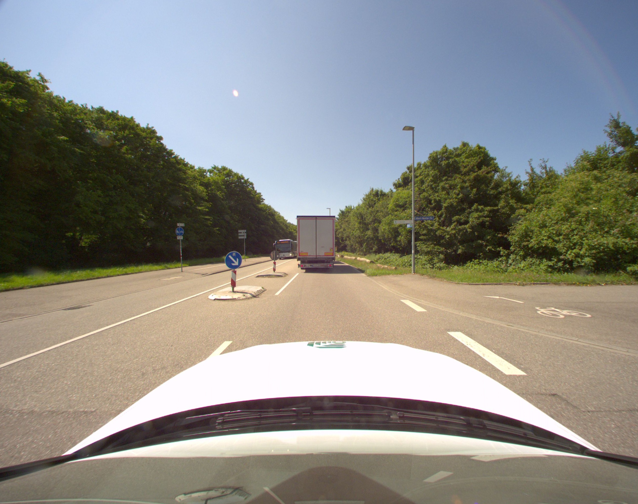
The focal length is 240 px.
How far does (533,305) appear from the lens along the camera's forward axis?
6.08 m

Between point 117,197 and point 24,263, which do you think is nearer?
point 24,263

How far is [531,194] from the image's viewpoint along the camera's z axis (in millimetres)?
14275

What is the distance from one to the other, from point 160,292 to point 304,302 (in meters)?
6.41

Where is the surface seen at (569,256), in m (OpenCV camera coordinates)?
(9.87, 0.22, 9.58)

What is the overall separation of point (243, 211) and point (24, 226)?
34072 millimetres

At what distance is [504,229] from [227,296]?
1651 cm

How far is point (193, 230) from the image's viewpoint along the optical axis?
33492mm

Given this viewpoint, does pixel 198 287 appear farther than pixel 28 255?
No

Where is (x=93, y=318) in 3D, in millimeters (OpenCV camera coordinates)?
(-5491, 1607, 5689)

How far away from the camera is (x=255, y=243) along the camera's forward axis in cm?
5691

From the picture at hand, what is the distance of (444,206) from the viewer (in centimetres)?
1546

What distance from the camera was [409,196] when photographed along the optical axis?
2320cm

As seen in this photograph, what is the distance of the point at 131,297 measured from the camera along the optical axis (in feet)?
28.4

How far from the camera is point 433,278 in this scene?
35.9ft

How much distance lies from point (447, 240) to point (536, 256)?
5014 mm

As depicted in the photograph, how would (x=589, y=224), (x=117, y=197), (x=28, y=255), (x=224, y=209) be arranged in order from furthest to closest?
(x=224, y=209), (x=117, y=197), (x=28, y=255), (x=589, y=224)

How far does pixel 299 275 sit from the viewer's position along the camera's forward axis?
46.6 feet

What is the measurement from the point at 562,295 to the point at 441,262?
975 centimetres

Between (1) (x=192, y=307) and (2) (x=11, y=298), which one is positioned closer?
(1) (x=192, y=307)

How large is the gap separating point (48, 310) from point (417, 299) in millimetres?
10940

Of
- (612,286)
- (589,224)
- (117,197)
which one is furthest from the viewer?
(117,197)

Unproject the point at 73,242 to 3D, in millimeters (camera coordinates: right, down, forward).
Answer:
(-26529, -841, 25328)
